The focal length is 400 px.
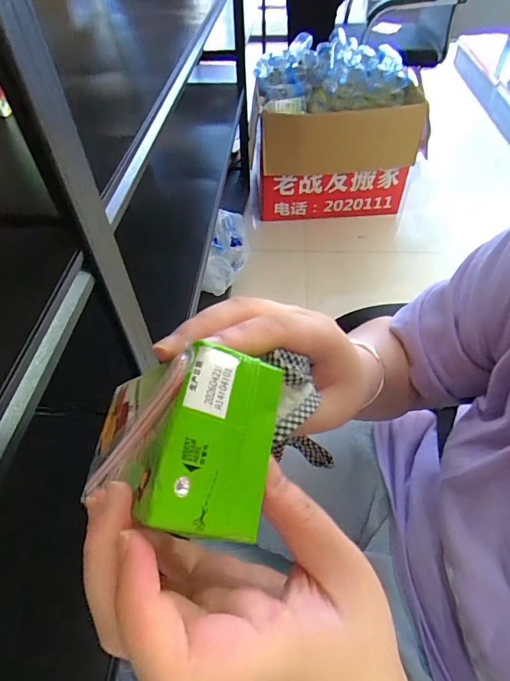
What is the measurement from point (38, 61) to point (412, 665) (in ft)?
1.817

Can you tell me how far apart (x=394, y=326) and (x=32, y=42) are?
1.133 feet

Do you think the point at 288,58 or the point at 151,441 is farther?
the point at 288,58

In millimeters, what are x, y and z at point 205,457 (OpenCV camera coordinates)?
(-17, 39, 134)

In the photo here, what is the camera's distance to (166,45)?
88.1 centimetres

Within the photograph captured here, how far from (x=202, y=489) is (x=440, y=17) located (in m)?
2.294

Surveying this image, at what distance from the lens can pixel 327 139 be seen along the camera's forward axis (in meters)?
1.440

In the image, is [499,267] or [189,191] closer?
[499,267]

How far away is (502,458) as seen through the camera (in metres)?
0.238

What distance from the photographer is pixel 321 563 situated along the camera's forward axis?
14.5 centimetres

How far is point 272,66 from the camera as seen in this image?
1.561 metres

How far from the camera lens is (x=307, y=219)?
1733 millimetres

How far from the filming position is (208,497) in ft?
0.434

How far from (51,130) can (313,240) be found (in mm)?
1434

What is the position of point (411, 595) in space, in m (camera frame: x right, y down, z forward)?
(0.143, 0.233, 0.369)

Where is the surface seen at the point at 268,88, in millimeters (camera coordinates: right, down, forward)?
(55, -1012, 1626)

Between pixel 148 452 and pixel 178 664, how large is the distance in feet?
0.198

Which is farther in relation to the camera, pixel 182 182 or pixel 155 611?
pixel 182 182

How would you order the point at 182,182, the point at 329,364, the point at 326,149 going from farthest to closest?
the point at 326,149 > the point at 182,182 > the point at 329,364

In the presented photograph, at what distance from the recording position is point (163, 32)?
0.858 m

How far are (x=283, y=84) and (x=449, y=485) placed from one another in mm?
1736

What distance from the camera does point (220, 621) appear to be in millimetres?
121

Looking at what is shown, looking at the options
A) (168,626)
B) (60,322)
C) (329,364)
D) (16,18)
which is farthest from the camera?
(60,322)
